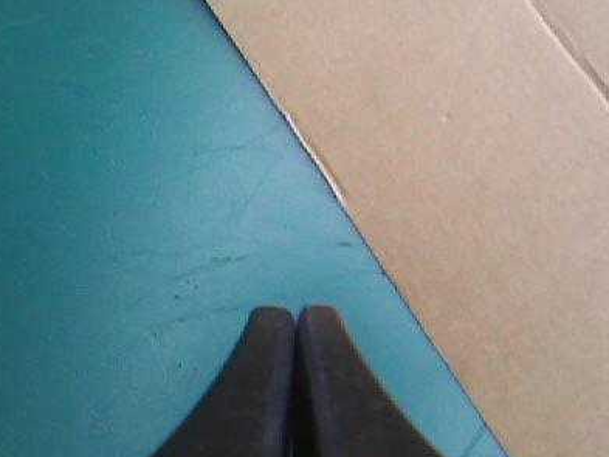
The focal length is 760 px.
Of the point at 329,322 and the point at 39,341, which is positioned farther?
the point at 39,341

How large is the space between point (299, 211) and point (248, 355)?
0.583 ft

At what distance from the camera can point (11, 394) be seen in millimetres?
267

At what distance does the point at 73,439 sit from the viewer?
10.49 inches

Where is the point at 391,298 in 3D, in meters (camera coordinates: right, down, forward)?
(0.031, 0.025, 0.277)

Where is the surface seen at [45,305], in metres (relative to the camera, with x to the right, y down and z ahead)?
(-0.090, 0.027, 0.270)

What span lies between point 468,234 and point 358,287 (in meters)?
0.04

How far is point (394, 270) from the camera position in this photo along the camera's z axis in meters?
0.28

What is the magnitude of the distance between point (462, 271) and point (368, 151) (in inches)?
2.18

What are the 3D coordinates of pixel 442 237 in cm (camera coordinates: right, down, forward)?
(5.0, 0.3, 28.0)

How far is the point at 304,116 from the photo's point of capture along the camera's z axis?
0.939ft

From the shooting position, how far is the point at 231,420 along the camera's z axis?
8.7 centimetres

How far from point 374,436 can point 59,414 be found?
8.18 inches

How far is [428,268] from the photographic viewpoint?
278mm

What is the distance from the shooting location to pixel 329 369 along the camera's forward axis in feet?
0.33

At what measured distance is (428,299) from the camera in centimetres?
27.7

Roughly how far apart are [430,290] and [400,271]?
12 mm

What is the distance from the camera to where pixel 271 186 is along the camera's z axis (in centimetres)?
27.9
